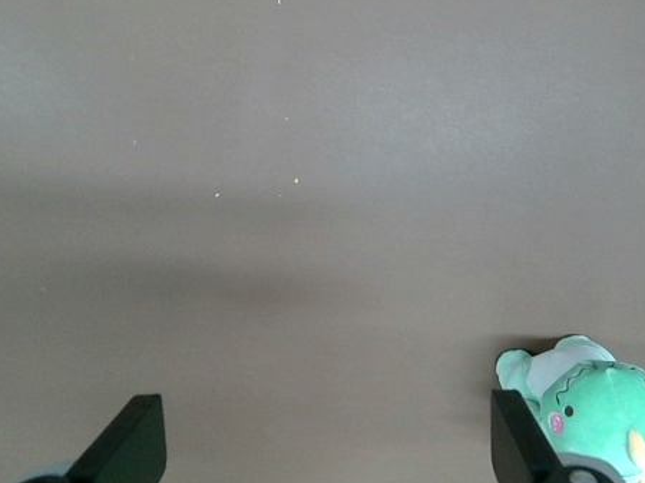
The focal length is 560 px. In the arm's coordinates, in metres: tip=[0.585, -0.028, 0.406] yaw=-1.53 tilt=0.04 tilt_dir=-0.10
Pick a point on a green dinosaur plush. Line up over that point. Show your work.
Green dinosaur plush: pixel (605, 414)
Going straight down, the gripper lands at: (348, 229)
Error right in the picture ≈ 0.193 m
Error up in the picture ≈ -0.121 m
Picture right, in the arm's axes = (cos(yaw), sin(yaw)) = (cos(-1.53), sin(-1.53)) = (0.041, -0.999)
Picture up, in the arm's axes = (-sin(yaw), cos(yaw)) = (0.999, 0.041)
Move = error right × picture right + error up × picture up = 0.193 × (0.041, -0.999) + (-0.121) × (0.999, 0.041) = (-0.113, -0.198) m
Goal = tip + move = (0.585, -0.028) + (-0.113, -0.198) = (0.472, -0.226) m
Distance to move = √((-0.113)² + (-0.198)²) = 0.228 m
Already lined up (within 0.02 m)? 0.228 ≥ 0.02, so no
